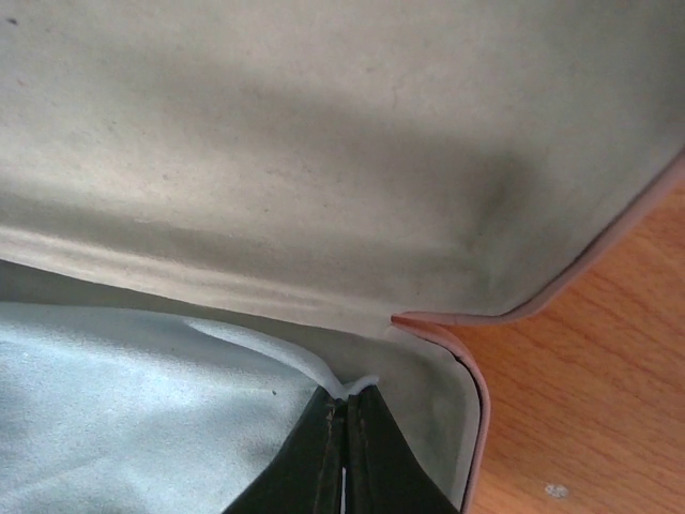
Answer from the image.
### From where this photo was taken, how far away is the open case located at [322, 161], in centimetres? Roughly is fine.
Its depth is about 8 cm.

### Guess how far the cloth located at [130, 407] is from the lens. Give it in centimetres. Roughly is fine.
10 cm, roughly.

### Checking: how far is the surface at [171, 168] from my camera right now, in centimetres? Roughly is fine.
9 cm, roughly.

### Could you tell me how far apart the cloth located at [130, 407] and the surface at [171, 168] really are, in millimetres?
Around 55 mm.

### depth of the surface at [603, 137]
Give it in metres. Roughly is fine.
The depth is 0.08 m.

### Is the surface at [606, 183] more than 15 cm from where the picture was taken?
no

